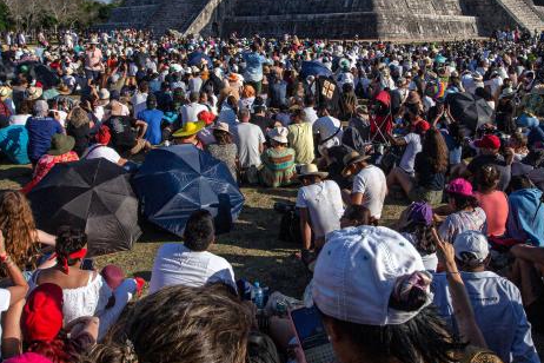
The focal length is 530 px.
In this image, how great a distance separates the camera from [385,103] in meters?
10.1

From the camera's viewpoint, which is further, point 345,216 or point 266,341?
point 345,216

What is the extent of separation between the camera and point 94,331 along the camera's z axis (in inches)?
158

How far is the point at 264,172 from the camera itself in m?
8.95

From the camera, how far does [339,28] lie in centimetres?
2859

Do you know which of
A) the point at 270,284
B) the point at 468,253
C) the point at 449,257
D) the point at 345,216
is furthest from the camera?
the point at 270,284

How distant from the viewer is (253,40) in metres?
26.6

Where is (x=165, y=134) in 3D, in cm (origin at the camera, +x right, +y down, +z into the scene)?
(-225, -101, 1112)

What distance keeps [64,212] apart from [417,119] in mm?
5383

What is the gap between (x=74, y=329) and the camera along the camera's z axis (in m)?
4.01

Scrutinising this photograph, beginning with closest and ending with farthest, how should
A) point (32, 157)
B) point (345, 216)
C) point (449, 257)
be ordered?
1. point (449, 257)
2. point (345, 216)
3. point (32, 157)

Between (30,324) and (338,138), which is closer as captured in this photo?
(30,324)

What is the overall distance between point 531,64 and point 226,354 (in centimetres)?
2008

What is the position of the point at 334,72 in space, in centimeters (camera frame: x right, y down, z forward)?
(200, -349, 1646)

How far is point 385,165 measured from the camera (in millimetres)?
8891

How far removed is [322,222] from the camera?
607 cm

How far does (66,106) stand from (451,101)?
787 cm

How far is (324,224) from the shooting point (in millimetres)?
6077

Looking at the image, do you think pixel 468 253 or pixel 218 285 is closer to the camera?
pixel 218 285

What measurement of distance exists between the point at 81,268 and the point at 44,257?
133 cm

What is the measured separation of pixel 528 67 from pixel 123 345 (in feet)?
63.1

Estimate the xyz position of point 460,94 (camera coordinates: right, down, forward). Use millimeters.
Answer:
(3672, -1701, 10090)

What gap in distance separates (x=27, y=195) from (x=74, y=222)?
817 millimetres
